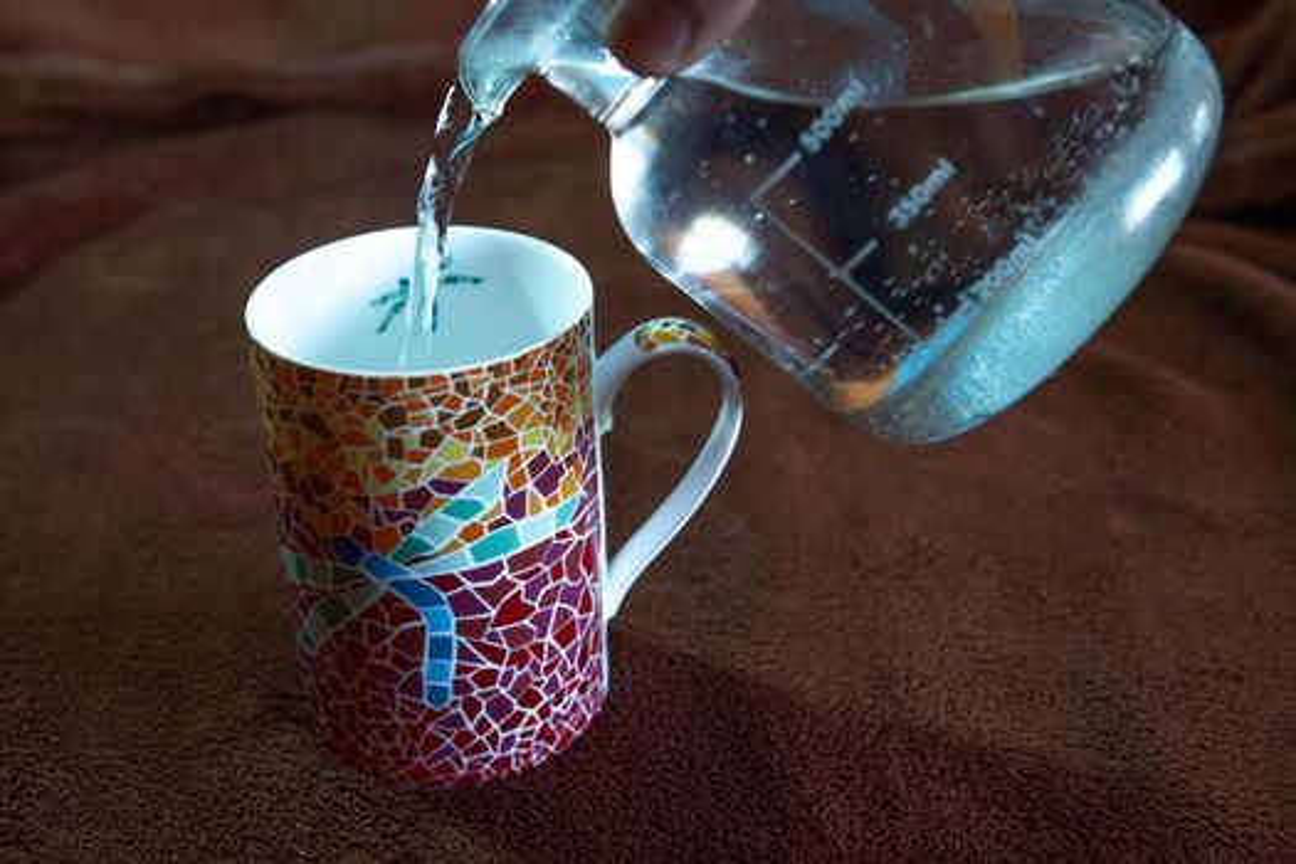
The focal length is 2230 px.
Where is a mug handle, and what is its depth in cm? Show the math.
Location: (704, 460)
Endpoints: (610, 618), (685, 319)
Size in pixels = √((685 − 610)² + (618 − 319)²) = 308 px
Actual size ≈ 7.0 cm
Depth = focal length × actual size / size in pixels = 2230 × 7.0 / 308 = 50.7 cm
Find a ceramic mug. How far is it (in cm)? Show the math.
Location: (455, 494)
Endpoints: (455, 228), (465, 781)
Size in pixels = √((465 − 455)² + (781 − 228)²) = 553 px
Actual size ≈ 11.8 cm
Depth = focal length × actual size / size in pixels = 2230 × 11.8 / 553 = 47.6 cm
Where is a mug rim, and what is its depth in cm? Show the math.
Location: (423, 371)
Endpoints: (245, 319), (593, 287)
Size in pixels = √((593 − 245)² + (319 − 287)²) = 349 px
Actual size ≈ 7.6 cm
Depth = focal length × actual size / size in pixels = 2230 × 7.6 / 349 = 48.6 cm
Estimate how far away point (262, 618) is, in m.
0.556
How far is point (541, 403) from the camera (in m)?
0.461
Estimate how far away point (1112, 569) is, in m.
0.567
